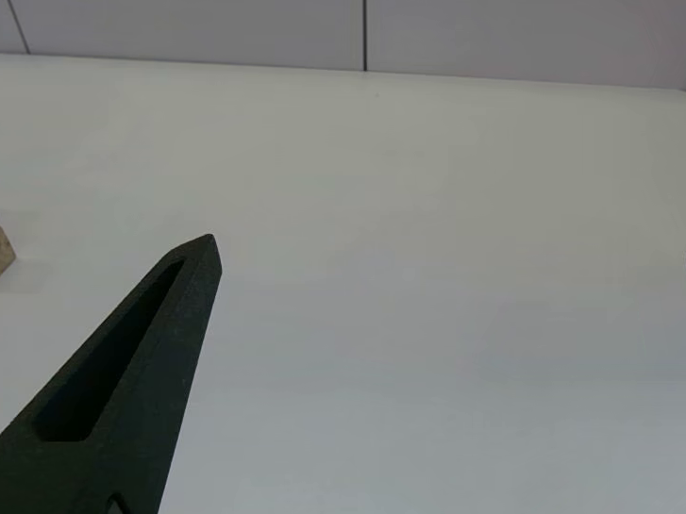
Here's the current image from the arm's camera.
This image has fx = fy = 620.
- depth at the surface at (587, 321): 15.9 in
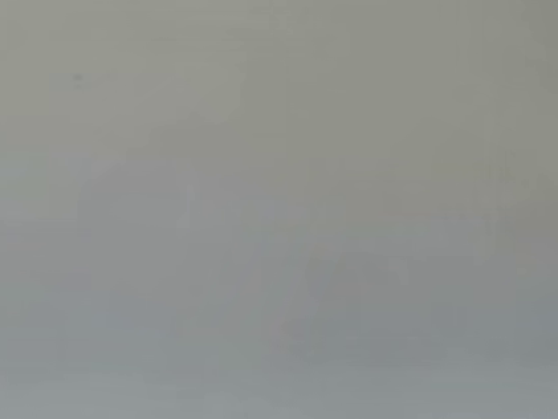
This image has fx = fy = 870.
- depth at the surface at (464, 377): 15.1 in
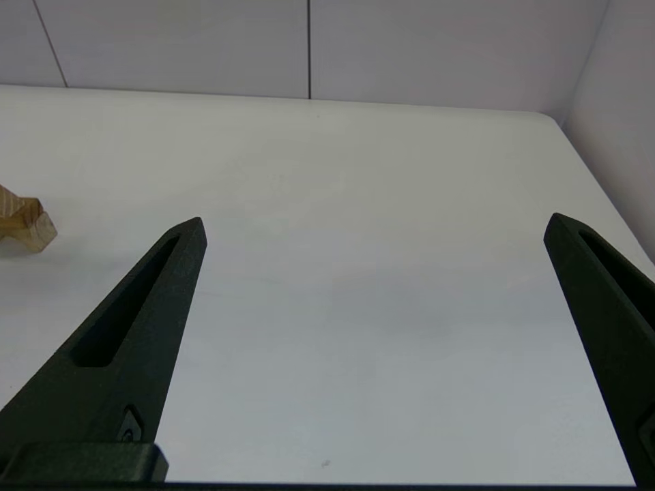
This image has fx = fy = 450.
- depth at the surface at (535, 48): 24.5 in
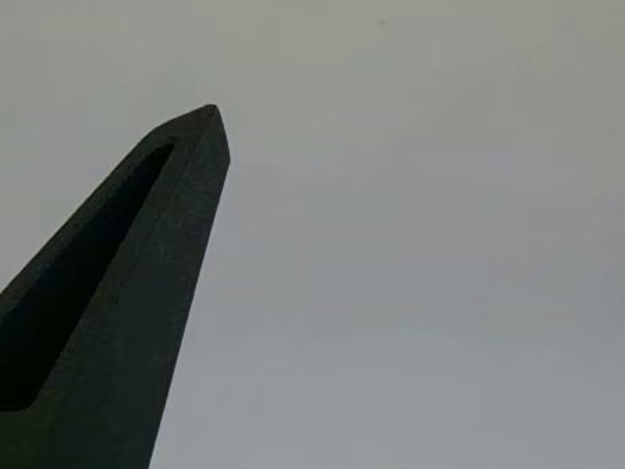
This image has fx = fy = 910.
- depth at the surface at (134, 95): 18.7 in
